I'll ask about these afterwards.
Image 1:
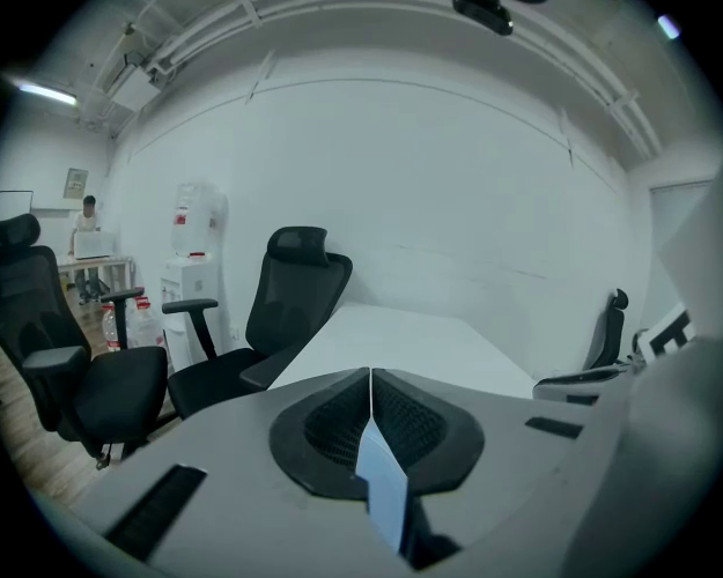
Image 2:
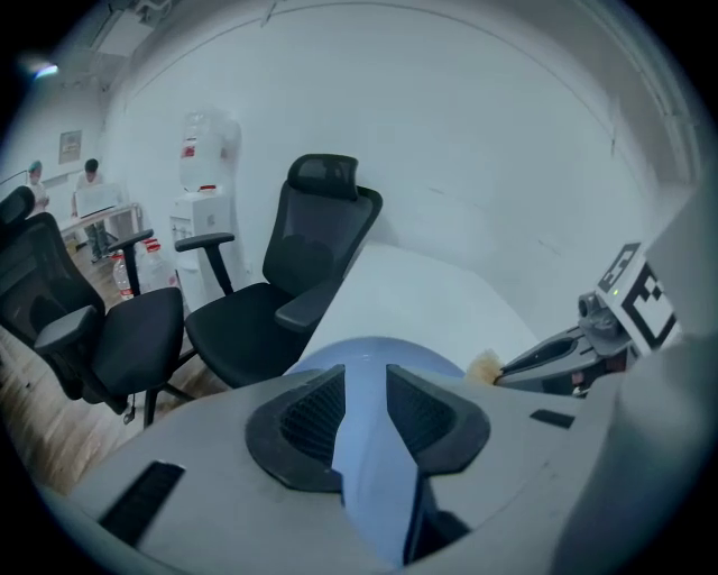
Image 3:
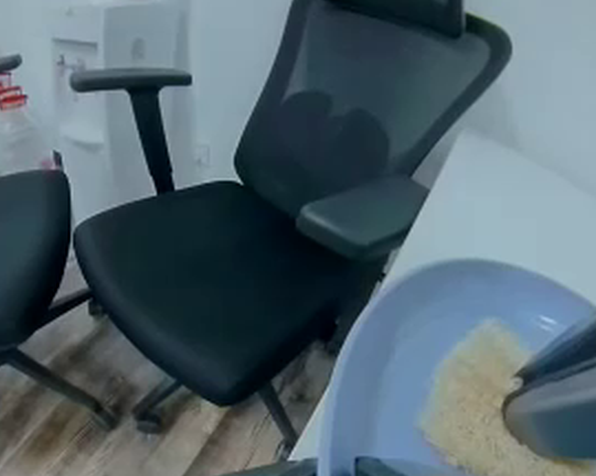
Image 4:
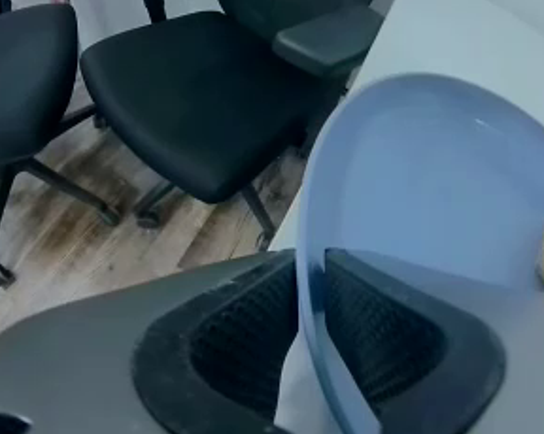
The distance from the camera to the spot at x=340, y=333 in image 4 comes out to 0.116 m.
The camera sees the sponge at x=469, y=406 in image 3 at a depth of 0.111 m.
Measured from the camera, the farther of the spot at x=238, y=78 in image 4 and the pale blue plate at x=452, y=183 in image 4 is the spot at x=238, y=78 in image 4.
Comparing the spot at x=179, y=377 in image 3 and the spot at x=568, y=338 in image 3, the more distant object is the spot at x=179, y=377 in image 3.
